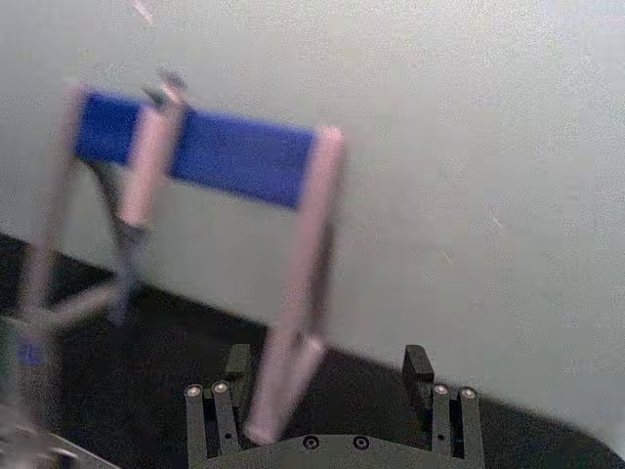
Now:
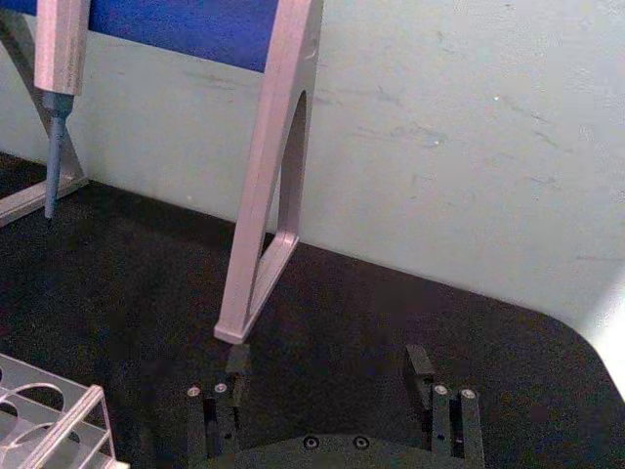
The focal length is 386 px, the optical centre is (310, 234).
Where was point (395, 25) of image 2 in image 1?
[405, 166]
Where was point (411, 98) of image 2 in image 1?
[422, 221]
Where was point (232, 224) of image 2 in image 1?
[265, 327]
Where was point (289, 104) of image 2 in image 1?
[318, 233]
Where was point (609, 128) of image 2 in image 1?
[601, 246]
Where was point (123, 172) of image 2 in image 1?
[176, 279]
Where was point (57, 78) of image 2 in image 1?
[143, 214]
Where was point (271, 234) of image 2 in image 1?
[301, 335]
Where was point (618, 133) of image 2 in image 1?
[610, 250]
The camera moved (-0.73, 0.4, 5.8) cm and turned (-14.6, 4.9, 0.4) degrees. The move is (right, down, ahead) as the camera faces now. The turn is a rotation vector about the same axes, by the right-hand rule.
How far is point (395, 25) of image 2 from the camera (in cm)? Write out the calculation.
In image 1: (405, 166)
Lens distortion: small
With the camera's turn undone = (405, 166) rotated by (14.6, -4.9, -0.4) degrees = (376, 59)
Disparity in y = 59 − 25 = 34 px
Pixels from centre = 59 − 234 = -175 px
Depth = (focal length × move down − pixels from centre × move ahead) ÷ disparity = (386 × 0.4 − (-175) × 5.8) ÷ 34 = (154.4 − (-1015)) ÷ 34 = 1169.4 ÷ 34 = 34.4 cm
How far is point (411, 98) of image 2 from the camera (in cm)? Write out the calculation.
In image 1: (422, 221)
Lens distortion: small
With the camera's turn undone = (422, 221) rotated by (14.6, -4.9, -0.4) degrees = (390, 120)
Disparity in y = 120 − 98 = 22 px
Pixels from centre = 120 − 234 = -114 px
Depth = (focal length × move down − pixels from centre × move ahead) ÷ disparity = (386 × 0.4 − (-114) × 5.8) ÷ 22 = (154.4 − (-661.2)) ÷ 22 = 815.6 ÷ 22 = 37.1 cm
